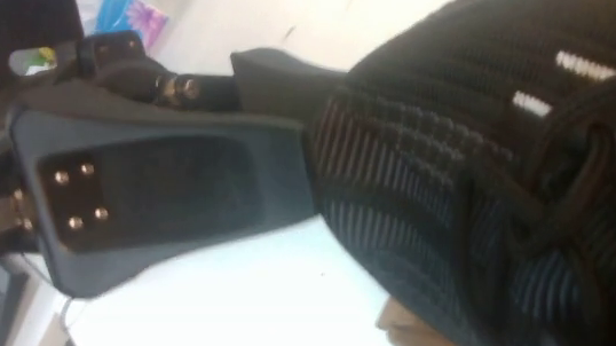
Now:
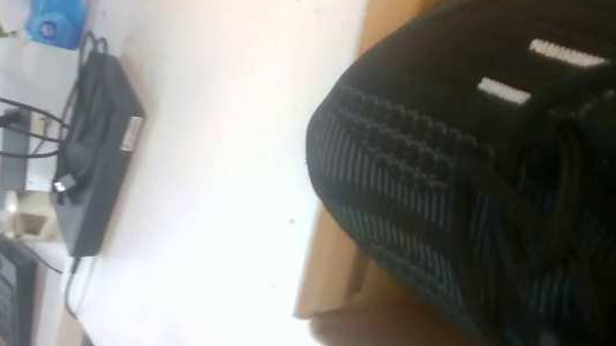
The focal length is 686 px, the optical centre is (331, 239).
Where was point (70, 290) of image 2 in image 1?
[67, 310]
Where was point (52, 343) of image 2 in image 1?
out of view
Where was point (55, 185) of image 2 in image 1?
hidden
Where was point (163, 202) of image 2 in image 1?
hidden
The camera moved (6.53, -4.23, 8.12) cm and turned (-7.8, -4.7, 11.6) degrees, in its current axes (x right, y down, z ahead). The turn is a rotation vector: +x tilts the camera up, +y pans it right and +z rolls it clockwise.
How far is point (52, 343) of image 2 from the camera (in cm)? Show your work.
In image 1: out of view, so can't triangulate
Estimated depth ≈ 94.8 cm
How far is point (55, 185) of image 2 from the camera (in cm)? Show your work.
In image 1: hidden, so can't triangulate
Estimated depth ≈ 82.0 cm
